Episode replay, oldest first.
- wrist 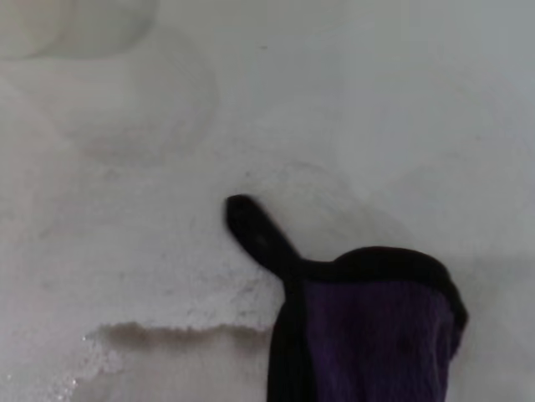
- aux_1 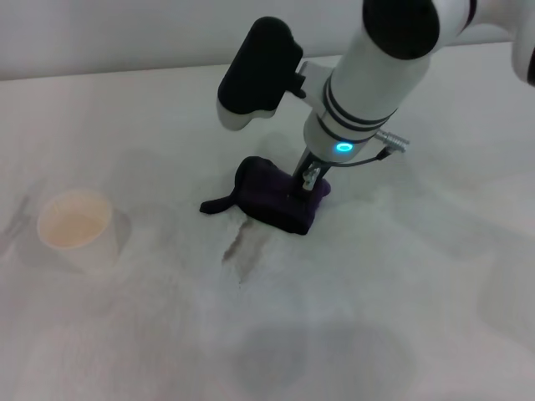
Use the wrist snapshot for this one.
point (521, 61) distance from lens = 10.6 in
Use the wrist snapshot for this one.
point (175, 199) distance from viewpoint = 8.5 in
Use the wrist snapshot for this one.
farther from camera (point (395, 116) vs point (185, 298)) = point (395, 116)
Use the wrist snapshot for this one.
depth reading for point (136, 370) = 7.7 in
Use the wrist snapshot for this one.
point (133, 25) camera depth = 9.2 in
